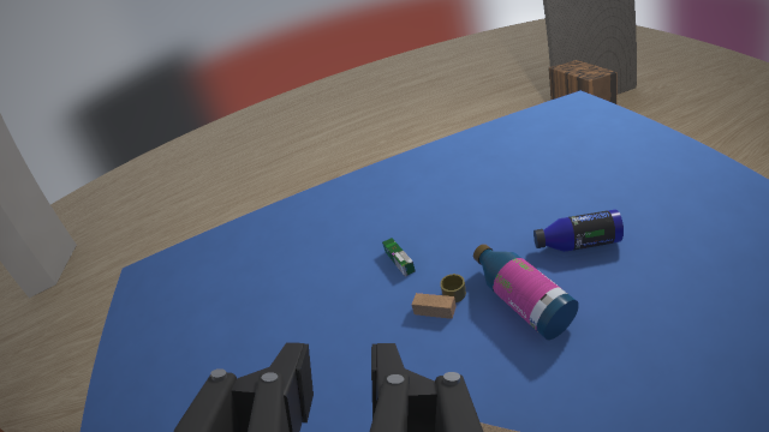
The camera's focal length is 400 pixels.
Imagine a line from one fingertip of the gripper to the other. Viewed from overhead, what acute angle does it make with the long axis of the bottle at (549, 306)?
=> about 65°
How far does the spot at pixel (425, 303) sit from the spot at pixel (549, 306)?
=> about 17.7cm
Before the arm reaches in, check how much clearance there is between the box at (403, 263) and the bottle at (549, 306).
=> about 9.8cm
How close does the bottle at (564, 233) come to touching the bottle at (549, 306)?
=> about 4.8cm
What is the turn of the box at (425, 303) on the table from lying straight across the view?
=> about 21°
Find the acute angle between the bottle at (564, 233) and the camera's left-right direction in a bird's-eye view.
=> about 4°
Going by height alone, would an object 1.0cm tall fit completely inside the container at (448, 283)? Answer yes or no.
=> yes
